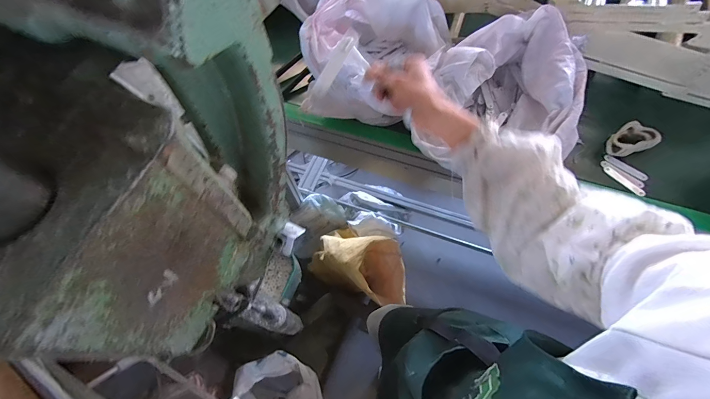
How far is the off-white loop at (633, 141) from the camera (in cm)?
67.1
